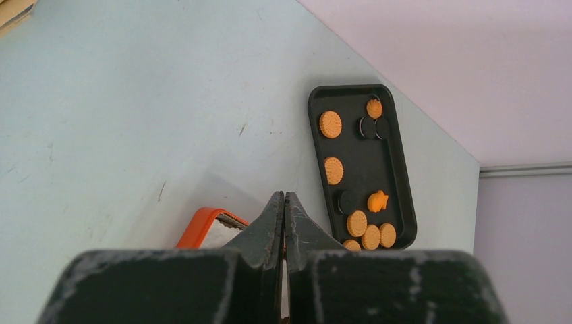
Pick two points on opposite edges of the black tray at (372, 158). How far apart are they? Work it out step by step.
Real size ≈ 27.2 cm
Opposite edges: (347, 85), (373, 223)
Size in the image = √((373 − 347)² + (223 − 85)²) = 140 px
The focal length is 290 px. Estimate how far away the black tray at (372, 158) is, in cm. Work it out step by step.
Depth = focal length × real size / size in the image = 290 × 27.2 / 140 = 56.3 cm
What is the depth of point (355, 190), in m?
0.552
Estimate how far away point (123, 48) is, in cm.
34.0
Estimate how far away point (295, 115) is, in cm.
48.4
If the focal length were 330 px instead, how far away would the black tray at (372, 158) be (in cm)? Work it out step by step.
Depth = focal length × real size / size in the image = 330 × 27.2 / 140 = 64.1 cm
